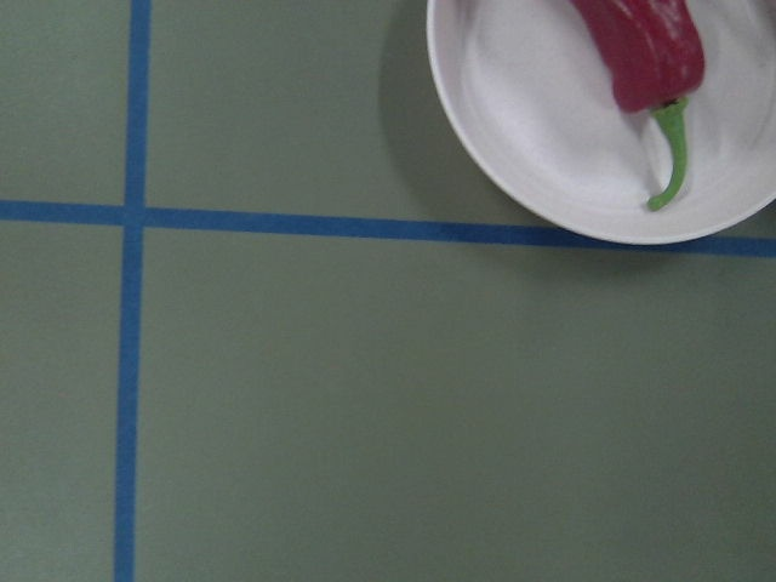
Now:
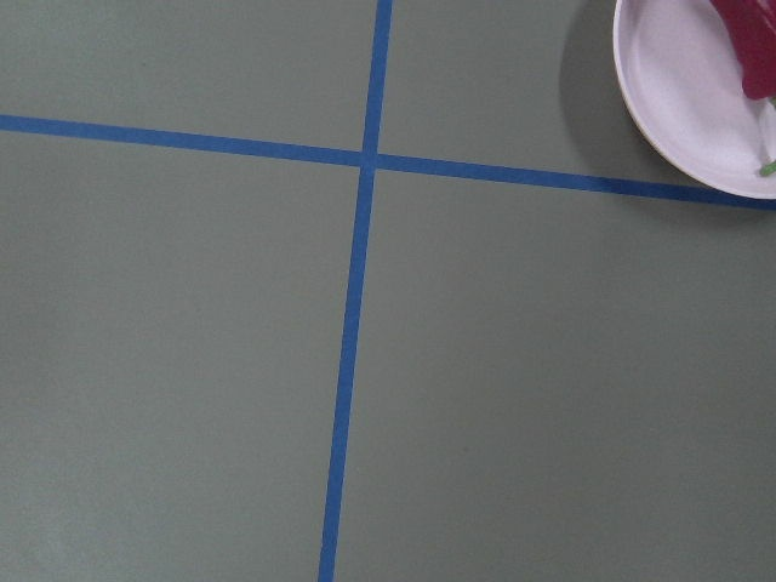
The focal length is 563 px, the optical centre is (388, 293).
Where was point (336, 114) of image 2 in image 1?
[87, 160]
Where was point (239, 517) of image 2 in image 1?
out of view
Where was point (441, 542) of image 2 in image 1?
out of view
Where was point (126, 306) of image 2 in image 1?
out of view
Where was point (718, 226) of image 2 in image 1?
[598, 276]
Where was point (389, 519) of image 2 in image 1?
out of view
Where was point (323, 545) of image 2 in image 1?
out of view
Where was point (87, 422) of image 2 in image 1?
out of view
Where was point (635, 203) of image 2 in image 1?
[490, 253]
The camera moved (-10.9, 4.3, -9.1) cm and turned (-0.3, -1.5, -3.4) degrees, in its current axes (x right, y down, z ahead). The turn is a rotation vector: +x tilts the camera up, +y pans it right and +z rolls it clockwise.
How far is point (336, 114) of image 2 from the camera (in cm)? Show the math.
In image 1: (87, 160)
Lens distortion: small
With the camera's turn undone = (87, 160) rotated by (0.3, 1.5, 3.4) degrees = (114, 142)
Disparity in x = 114 − 336 = -222 px
Pixels from centre = 114 − 388 = -274 px
Depth = (focal length × move right − pixels from centre × move ahead) ÷ disparity = (563 × (-10.9) − (-274) × (-9.1)) ÷ (-222) = (-6136.7 − 2493.4) ÷ (-222) = -8630.1 ÷ (-222) = 38.9 cm
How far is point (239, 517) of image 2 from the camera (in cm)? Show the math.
In image 1: out of view, so can't triangulate
Depth by eye ≈ 38.2 cm
